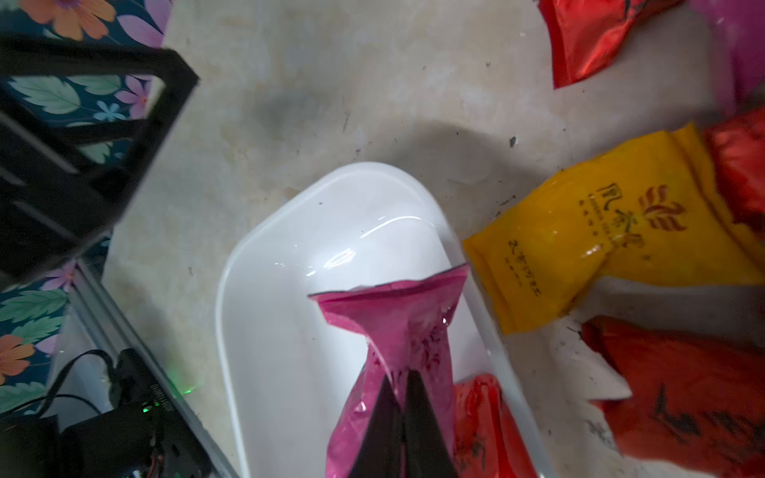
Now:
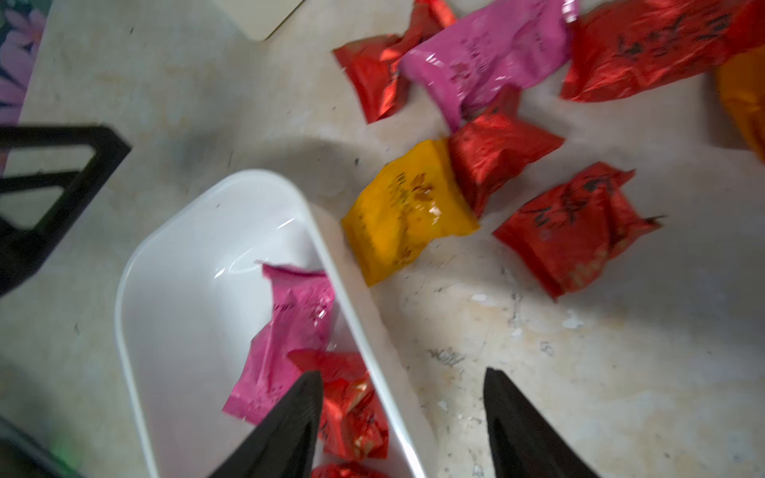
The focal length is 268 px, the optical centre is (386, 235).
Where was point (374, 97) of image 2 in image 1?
[575, 47]
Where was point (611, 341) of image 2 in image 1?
out of view
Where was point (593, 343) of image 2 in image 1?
out of view
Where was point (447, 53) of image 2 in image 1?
out of view
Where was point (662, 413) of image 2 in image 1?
out of view
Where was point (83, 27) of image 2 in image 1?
out of view
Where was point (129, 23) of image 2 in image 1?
out of view
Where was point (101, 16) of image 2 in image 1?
out of view
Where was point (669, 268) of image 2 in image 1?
out of view
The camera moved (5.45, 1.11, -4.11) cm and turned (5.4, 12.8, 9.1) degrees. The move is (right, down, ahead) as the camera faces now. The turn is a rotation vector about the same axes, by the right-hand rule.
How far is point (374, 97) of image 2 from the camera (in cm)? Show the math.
Same point in image 1: (575, 47)
Lens distortion: small, but non-square pixels can throw off triangulation
Depth: about 19.0 cm
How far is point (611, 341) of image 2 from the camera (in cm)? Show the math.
Same point in image 1: out of view, so can't triangulate
Depth: about 16.6 cm
